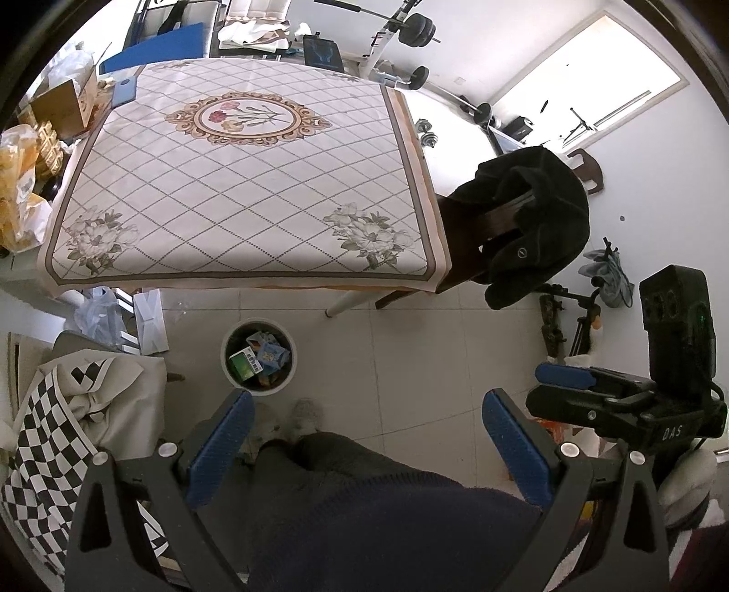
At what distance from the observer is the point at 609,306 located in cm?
144.2

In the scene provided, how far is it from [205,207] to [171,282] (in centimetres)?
14.5

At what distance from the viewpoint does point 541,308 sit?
6.474ft

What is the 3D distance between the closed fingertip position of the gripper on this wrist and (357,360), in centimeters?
112.5

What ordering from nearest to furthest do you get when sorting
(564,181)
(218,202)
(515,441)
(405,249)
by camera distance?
(515,441) < (218,202) < (405,249) < (564,181)

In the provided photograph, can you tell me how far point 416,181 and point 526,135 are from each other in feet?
10.794

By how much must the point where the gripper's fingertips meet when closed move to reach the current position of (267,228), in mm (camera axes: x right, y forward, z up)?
(-175, 315, 173)

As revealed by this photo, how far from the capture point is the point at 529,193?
2.894 feet

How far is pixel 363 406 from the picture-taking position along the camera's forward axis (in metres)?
1.195

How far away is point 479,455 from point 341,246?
4.879 ft

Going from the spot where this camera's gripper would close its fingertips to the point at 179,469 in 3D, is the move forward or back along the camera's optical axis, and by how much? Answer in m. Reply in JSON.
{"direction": "back", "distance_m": 0.074}

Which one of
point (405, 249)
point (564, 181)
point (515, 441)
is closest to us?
point (515, 441)

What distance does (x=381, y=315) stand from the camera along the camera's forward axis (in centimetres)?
134.2

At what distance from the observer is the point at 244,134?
465mm

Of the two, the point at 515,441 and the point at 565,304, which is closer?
the point at 515,441

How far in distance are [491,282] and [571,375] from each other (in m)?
1.106

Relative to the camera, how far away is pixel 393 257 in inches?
21.45

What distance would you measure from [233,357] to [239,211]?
0.500 m

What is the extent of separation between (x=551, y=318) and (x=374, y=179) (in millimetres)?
1980

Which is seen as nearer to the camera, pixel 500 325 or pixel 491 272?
pixel 491 272

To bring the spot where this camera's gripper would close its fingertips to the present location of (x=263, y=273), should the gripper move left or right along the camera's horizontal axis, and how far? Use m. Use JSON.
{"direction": "left", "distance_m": 0.183}

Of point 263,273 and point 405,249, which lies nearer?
point 263,273

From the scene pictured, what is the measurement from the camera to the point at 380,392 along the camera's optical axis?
1246 millimetres

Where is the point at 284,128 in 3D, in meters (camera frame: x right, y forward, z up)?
(-0.187, 0.508, 0.402)

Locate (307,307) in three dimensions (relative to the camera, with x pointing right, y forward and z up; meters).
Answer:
(-0.267, 1.202, 0.009)

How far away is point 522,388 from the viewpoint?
166.5cm

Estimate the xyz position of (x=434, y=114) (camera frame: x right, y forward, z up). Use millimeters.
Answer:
(605, 2085, 1798)
